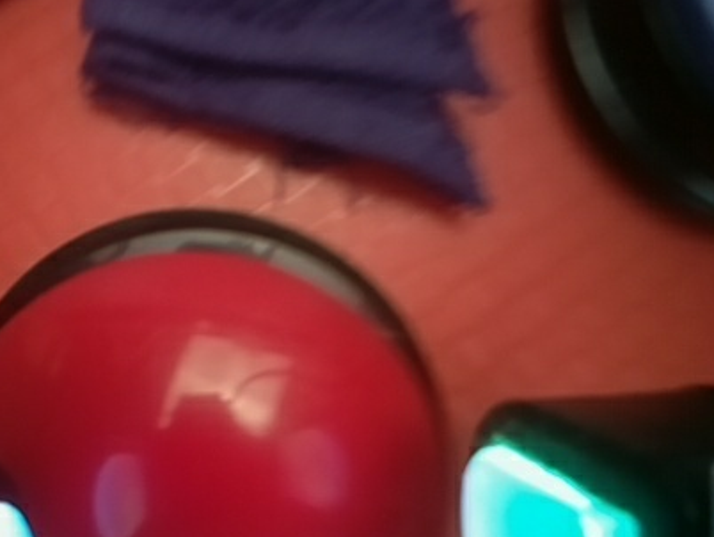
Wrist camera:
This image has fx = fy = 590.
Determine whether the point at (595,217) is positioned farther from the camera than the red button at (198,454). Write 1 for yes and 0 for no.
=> 1
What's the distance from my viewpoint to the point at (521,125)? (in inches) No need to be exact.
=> 5 in from the camera.
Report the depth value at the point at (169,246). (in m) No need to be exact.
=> Roughly 0.08 m from the viewpoint.
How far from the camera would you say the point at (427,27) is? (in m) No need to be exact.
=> I'd say 0.10 m.
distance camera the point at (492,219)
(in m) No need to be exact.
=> Somewhere near 0.12 m.
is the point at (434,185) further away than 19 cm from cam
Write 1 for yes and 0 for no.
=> 0
